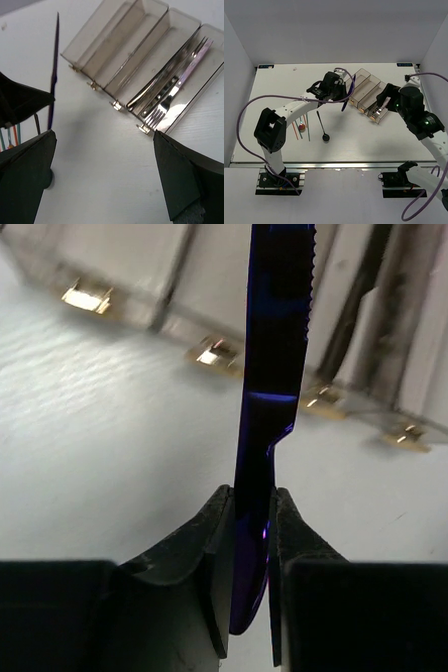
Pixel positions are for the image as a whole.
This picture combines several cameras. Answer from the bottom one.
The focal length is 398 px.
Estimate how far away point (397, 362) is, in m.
0.338
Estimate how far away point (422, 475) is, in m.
0.364
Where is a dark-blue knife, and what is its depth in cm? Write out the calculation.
Pixel: (277, 327)
Edges: (240, 417), (294, 421)
Apparent size = sqrt((294 - 240)**2 + (421 - 417)**2) = 54 px
Real size ~ 1.8 cm
Distance from the camera = focal length * real size / apparent size = 398 * 1.8 / 54 = 13.3 cm
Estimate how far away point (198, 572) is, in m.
0.072
